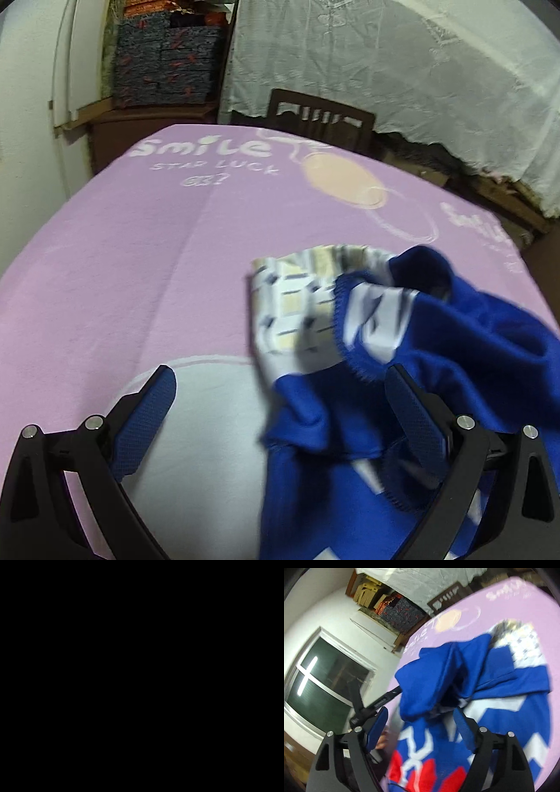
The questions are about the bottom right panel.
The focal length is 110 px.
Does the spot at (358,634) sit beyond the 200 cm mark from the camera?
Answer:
No.
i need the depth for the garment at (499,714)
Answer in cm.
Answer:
12 cm.
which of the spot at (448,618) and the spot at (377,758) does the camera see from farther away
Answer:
The spot at (448,618).
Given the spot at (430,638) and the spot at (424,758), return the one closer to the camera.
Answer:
The spot at (424,758).
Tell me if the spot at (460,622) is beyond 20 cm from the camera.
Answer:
Yes.
